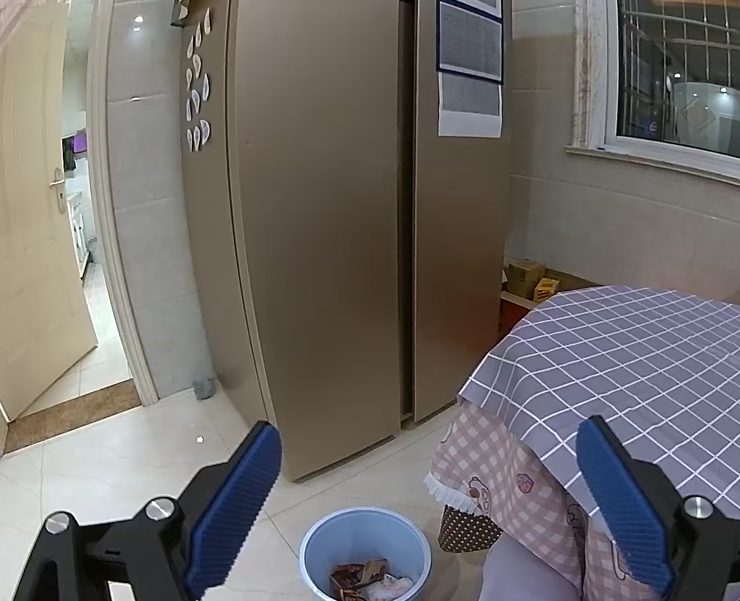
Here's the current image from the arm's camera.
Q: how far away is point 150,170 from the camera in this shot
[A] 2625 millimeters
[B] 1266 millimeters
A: B
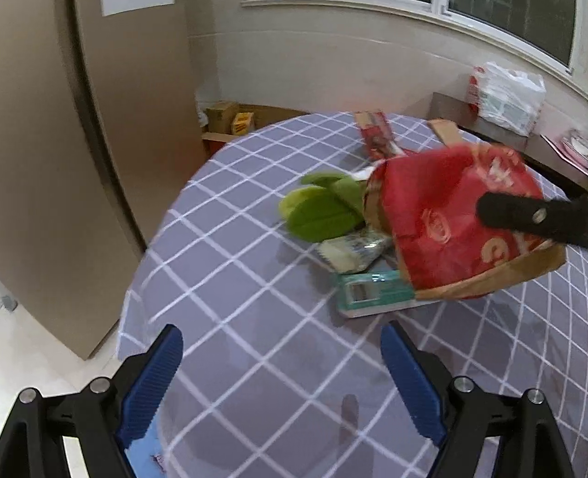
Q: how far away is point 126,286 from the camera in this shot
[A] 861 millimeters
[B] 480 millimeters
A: A
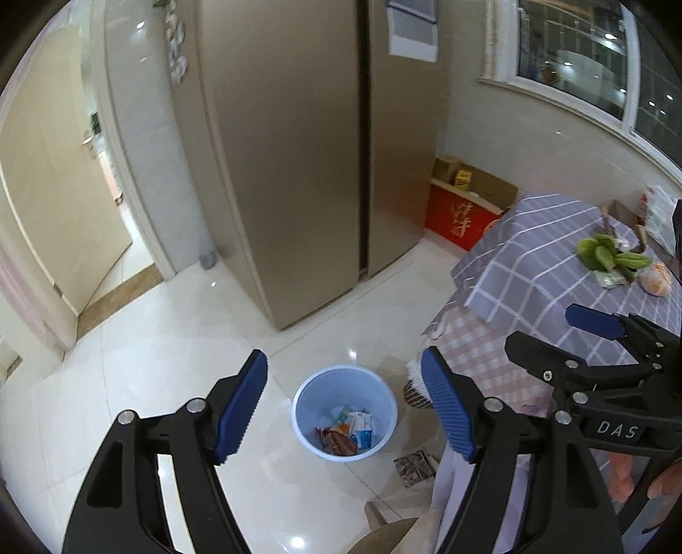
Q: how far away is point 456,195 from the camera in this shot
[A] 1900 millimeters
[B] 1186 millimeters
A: B
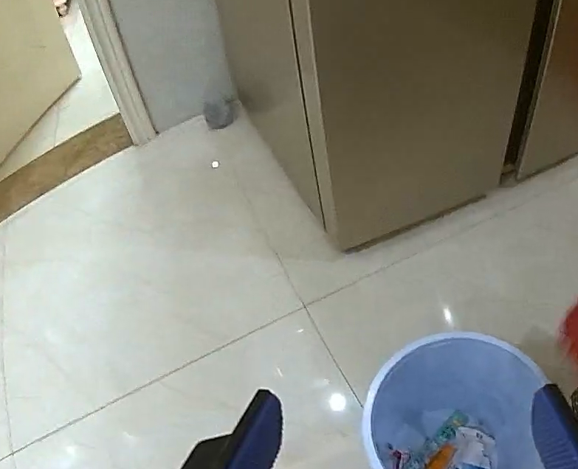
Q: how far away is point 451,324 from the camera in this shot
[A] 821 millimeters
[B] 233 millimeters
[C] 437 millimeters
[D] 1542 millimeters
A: A
